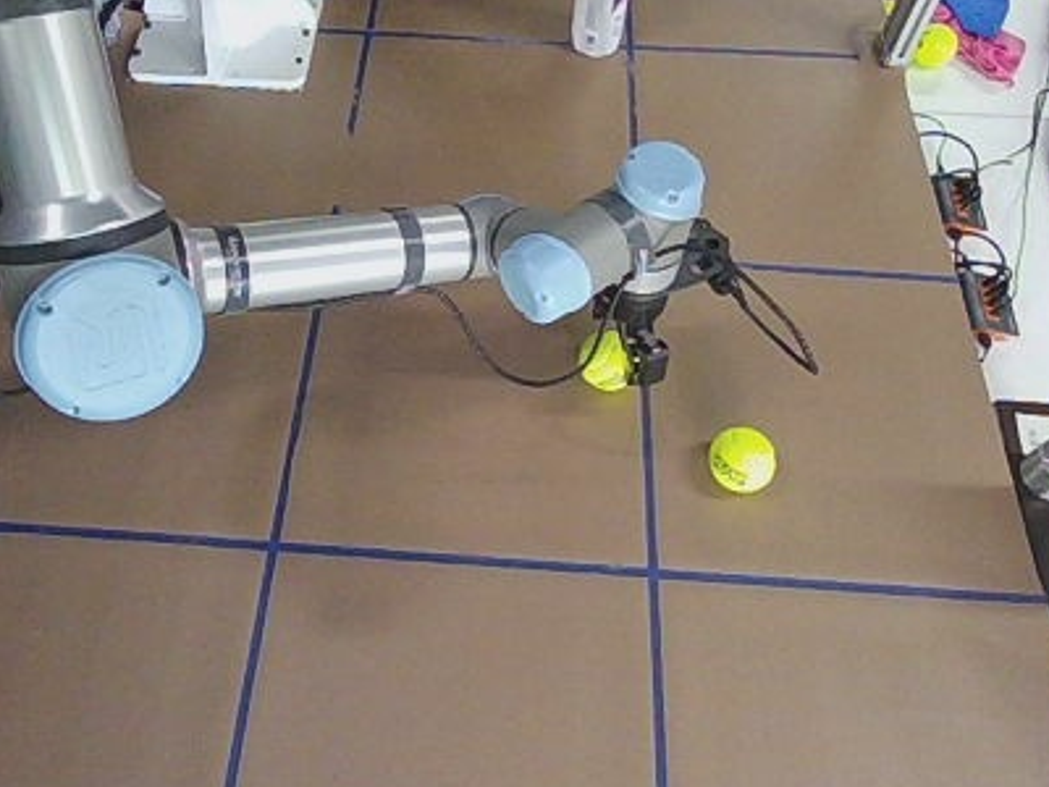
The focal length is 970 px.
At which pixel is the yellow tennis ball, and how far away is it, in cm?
(743, 457), 101.9 cm
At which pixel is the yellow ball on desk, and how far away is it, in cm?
(937, 48), 154.9 cm
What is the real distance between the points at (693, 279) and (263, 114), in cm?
70.2
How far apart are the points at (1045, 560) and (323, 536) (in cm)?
77.8
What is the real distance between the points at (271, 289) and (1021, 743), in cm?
81.8
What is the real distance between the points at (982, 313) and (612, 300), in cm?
61.2
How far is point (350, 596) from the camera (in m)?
1.00
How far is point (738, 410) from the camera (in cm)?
111.7
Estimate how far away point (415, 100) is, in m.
1.40
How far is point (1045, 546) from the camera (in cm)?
105.3
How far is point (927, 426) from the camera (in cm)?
110.7
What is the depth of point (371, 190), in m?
1.30
